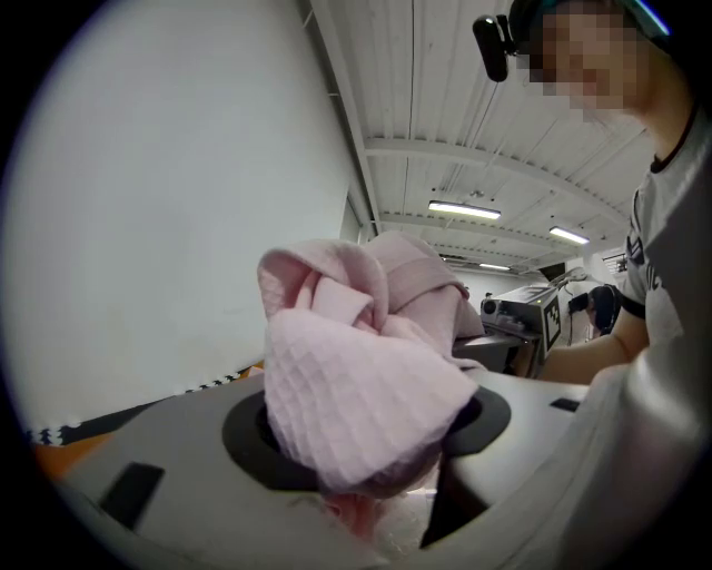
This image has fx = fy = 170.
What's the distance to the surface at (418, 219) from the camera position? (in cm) 434.0 centimeters
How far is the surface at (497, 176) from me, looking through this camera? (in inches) 84.0 inches
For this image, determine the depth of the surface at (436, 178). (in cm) 271.4 centimeters
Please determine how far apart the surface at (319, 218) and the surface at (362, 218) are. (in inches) 108.4 inches
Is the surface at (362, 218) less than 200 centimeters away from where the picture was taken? No
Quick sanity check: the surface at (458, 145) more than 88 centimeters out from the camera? Yes
